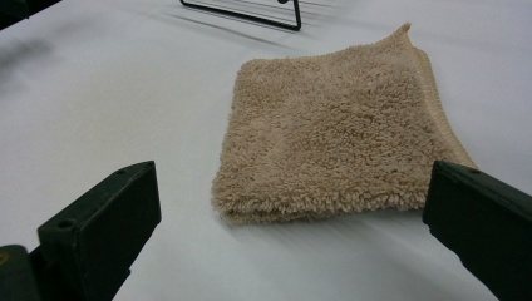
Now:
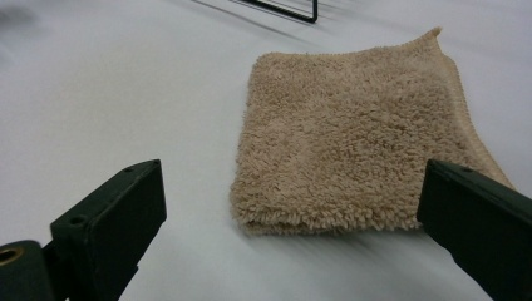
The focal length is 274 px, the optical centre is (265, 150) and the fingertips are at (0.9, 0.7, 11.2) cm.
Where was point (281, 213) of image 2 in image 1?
[255, 201]
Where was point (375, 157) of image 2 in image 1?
[344, 145]
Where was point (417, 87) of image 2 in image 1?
[385, 78]
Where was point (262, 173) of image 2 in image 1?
[240, 167]
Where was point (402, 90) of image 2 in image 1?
[371, 83]
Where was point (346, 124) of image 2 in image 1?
[318, 117]
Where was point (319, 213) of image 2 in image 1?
[289, 199]
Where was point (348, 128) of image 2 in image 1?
[319, 120]
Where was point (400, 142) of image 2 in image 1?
[369, 130]
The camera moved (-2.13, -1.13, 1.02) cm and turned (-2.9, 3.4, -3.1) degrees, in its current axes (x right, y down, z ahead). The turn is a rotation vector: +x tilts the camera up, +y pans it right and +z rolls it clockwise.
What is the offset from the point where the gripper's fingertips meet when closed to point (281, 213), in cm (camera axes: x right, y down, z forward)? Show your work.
Same point in image 1: (255, 201)
Lens distortion: small
With the camera's turn undone = (255, 201) rotated by (2.9, -3.4, 3.1) degrees = (236, 186)
Shift in x = 236 - 281 = -45 px
Pixels from centre = 236 - 265 = -29 px
Depth = (focal length * move right - pixels from centre * move ahead) / shift = (274 * (-2.13) - (-29) * 1.02) / (-45) = (-583.62 - (-29.58)) / (-45) = -554.04 / (-45) = 12.3 cm
Right of the camera = (x - centre x) * depth / focal length = (281 - 265) * 12.3 / 274 = 0.7 cm
Down from the camera = (y - centre y) * depth / focal length = (213 - 150) * 12.3 / 274 = 2.8 cm
Offset = (right, down, depth) - fingertips = (0.7, 2.8, 12.3) - (0.9, 0.7, 11.2) = (-0.2, 2.1, 1.1) cm
If I closed now, would that point be between the fingertips? no
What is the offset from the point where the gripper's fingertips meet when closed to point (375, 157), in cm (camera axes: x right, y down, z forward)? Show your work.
Same point in image 1: (344, 145)
Lens distortion: small
With the camera's turn undone = (344, 145) rotated by (2.9, -3.4, 3.1) degrees = (327, 135)
Shift in x = 327 - 375 = -48 px
Pixels from centre = 327 - 265 = 62 px
Depth = (focal length * move right - pixels from centre * move ahead) / shift = (274 * (-2.13) - 62 * 1.02) / (-48) = (-583.62 - 63.24) / (-48) = -646.86 / (-48) = 13.5 cm
Right of the camera = (x - centre x) * depth / focal length = (375 - 265) * 13.5 / 274 = 5.4 cm
Down from the camera = (y - centre y) * depth / focal length = (157 - 150) * 13.5 / 274 = 0.3 cm
Offset = (right, down, depth) - fingertips = (5.4, 0.3, 13.5) - (0.9, 0.7, 11.2) = (4.5, -0.4, 2.3) cm
If I closed now, would that point be between the fingertips? no
